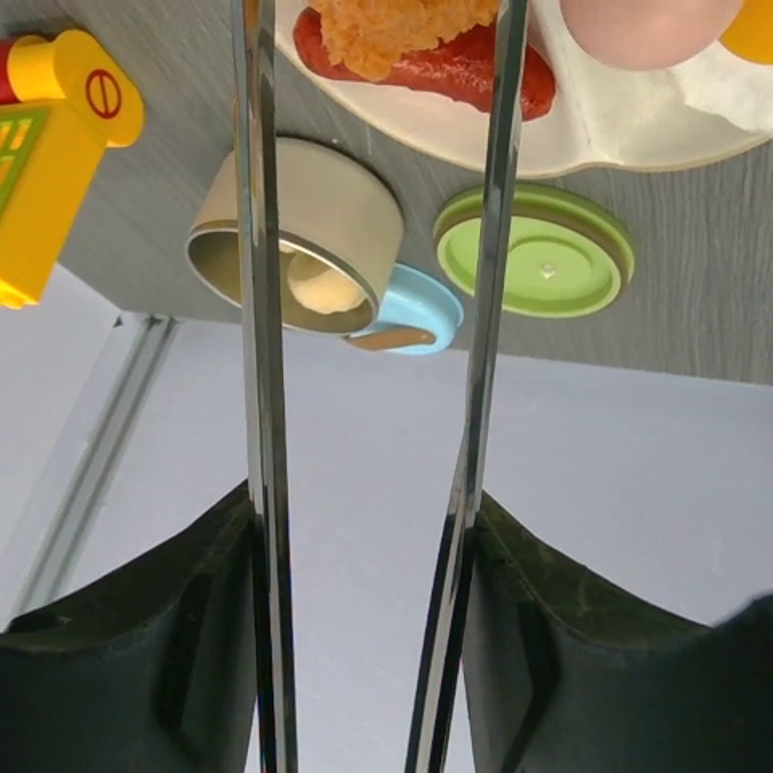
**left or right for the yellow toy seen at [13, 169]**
Looks like left.

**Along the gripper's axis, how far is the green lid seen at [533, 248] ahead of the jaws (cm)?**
Estimated 22.4 centimeters.

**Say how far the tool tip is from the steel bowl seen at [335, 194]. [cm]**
24.4 centimeters, roughly.

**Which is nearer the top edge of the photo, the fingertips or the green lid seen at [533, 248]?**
The green lid seen at [533, 248] is nearer the top of the photo than the fingertips.

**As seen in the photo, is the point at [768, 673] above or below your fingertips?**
The point at [768, 673] appears below the fingertips in the photo.

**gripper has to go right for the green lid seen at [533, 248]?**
yes

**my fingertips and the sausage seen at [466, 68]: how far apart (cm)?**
Roughly 16.3 centimeters.

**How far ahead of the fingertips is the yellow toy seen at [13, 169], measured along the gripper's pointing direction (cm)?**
It's 20.7 centimeters.

